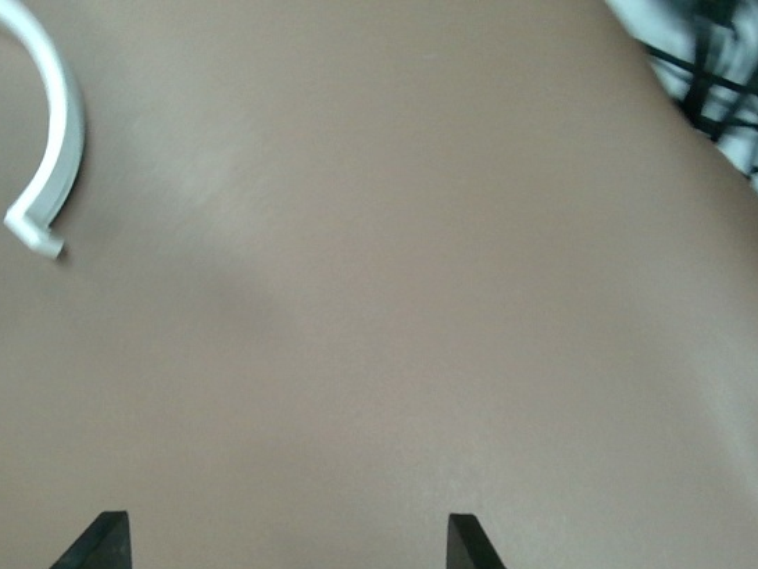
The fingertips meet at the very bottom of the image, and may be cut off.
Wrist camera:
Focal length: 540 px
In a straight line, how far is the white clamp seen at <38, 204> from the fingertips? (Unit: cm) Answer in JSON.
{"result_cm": 24.5}
